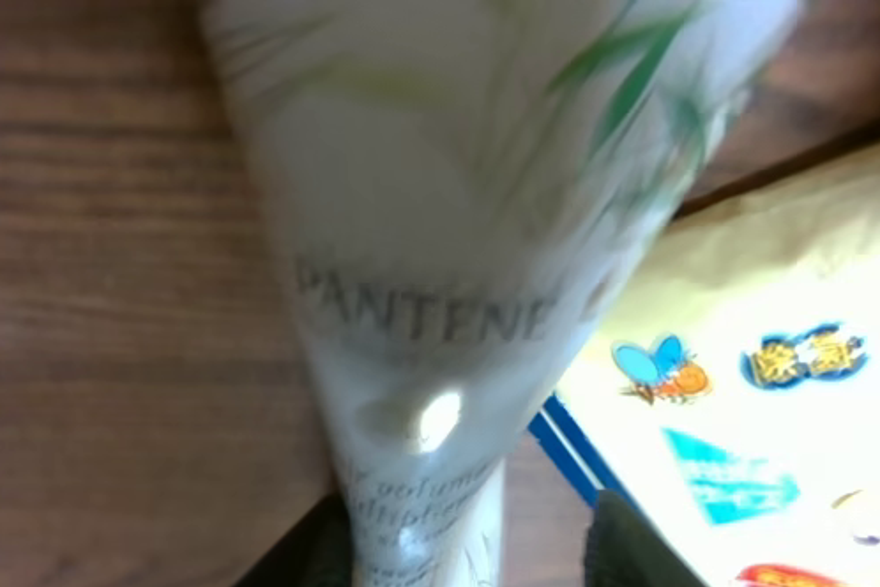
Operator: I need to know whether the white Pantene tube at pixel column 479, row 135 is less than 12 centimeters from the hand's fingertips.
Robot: yes
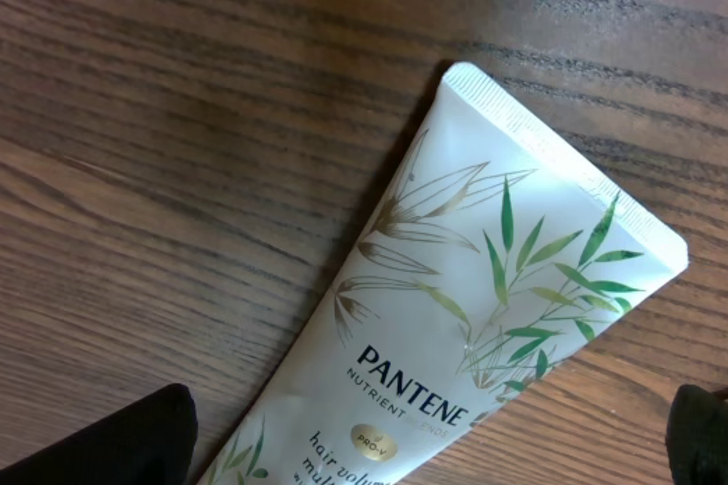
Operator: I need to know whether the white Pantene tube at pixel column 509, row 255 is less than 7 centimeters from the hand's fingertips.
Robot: yes
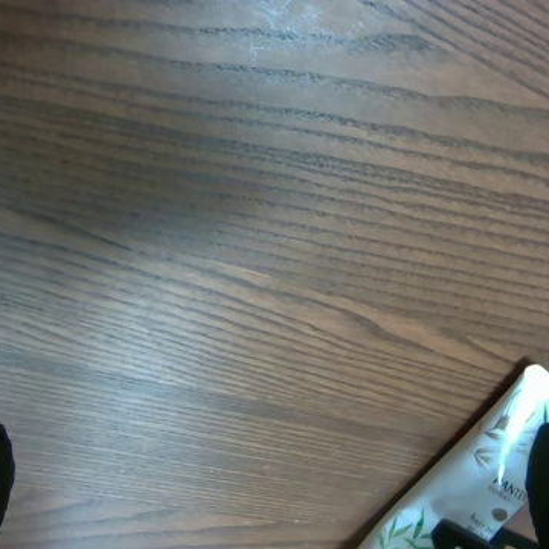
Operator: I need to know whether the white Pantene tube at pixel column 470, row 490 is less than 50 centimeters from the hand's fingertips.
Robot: yes
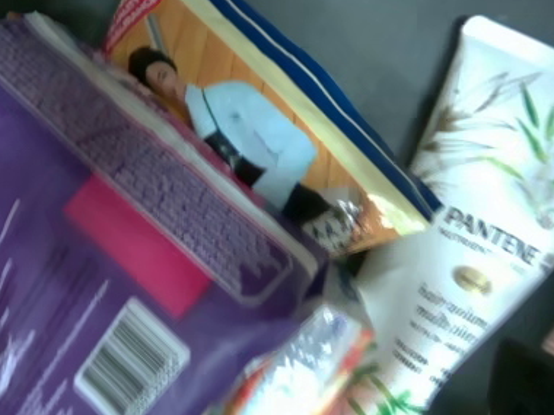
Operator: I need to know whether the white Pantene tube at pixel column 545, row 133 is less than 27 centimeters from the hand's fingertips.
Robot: yes
